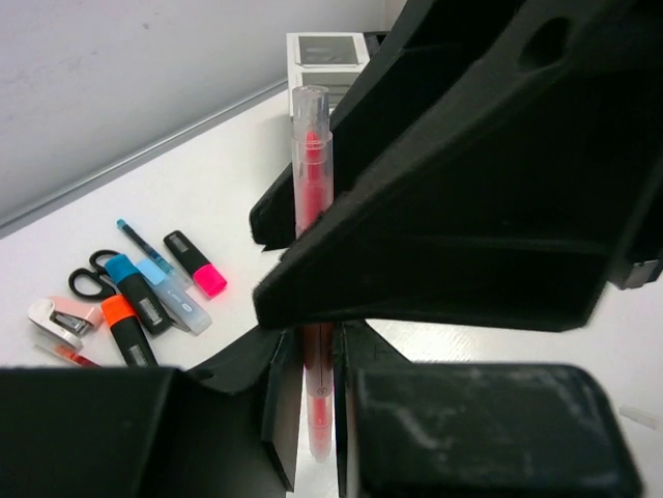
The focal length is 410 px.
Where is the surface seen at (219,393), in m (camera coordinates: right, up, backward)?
(-0.013, -0.015, -0.045)

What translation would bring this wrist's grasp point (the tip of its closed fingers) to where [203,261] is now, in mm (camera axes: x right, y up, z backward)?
(-144, 7, -313)

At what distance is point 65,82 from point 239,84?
0.895ft

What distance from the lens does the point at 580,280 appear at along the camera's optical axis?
88 millimetres

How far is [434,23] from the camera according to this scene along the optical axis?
94 millimetres

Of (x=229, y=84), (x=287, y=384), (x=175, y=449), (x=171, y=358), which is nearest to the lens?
(x=175, y=449)

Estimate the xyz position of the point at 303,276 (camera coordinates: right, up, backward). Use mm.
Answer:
(-7, -5, -88)

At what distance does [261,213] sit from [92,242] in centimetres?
46.6

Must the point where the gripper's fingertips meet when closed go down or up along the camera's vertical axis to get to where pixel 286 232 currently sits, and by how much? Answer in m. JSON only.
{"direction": "up", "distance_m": 0.023}

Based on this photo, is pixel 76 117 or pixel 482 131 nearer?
pixel 482 131

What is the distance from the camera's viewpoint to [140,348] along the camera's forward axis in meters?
0.40

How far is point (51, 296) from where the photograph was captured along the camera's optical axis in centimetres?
42.0

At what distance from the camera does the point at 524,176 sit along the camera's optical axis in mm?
80

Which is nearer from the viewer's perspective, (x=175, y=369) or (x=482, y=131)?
(x=175, y=369)

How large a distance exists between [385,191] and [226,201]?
48.6 centimetres

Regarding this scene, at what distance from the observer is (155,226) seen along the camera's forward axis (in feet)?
1.67

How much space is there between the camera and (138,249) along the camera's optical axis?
486mm

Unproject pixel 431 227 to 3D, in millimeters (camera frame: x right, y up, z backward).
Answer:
(20, 6, -85)

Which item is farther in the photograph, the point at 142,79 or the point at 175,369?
the point at 142,79

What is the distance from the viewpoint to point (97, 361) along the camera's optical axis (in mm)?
404

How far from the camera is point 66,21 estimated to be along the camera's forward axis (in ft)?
1.56

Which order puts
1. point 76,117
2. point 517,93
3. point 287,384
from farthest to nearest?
point 76,117
point 287,384
point 517,93

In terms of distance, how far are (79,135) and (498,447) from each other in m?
0.67

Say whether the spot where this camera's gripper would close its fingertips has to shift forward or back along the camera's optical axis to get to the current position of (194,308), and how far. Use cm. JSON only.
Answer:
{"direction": "forward", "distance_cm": 27.9}

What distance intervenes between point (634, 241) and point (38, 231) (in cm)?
59.6

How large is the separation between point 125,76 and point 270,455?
630mm

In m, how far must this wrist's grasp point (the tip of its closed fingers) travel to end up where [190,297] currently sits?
0.33
